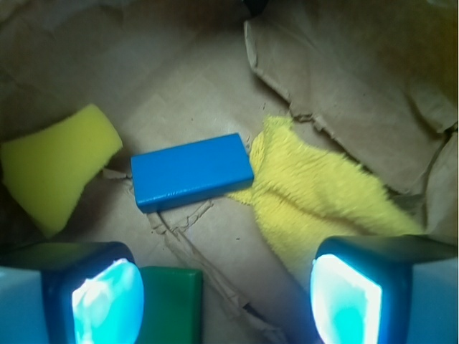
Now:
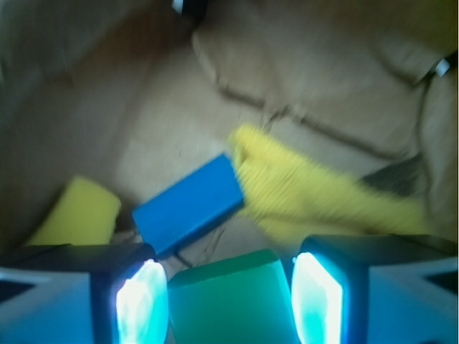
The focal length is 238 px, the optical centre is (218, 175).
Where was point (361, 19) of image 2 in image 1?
[403, 60]
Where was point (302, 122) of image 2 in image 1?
[321, 132]
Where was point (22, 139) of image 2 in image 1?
[59, 47]
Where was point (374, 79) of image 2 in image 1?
[399, 119]
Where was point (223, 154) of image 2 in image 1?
[238, 134]
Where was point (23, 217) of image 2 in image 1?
[28, 119]
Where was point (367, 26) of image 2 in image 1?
[407, 68]
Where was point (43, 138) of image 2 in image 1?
[77, 56]
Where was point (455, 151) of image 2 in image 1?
[456, 206]
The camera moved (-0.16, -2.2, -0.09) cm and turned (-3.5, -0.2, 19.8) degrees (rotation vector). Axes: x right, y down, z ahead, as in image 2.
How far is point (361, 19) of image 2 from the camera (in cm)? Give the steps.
In image 1: (403, 60)
Lens distortion: too large to triangulate
Depth by eye ≈ 13.2 cm
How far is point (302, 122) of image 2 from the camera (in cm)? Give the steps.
In image 1: (321, 132)
Lens distortion: small
Without the rotation = (321, 132) rotated by (3.5, 0.2, -19.8) degrees = (300, 84)
Parallax in y = 84 − 122 = -38 px
Pixels from centre = 84 − 175 = -91 px
Depth = (focal length × move down − pixels from centre × move ahead) / parallax = (238 × (-2.2) − (-91) × (-0.09)) / (-38) = (-523.6 − 8.19) / (-38) = -531.79 / (-38) = 14.0 cm
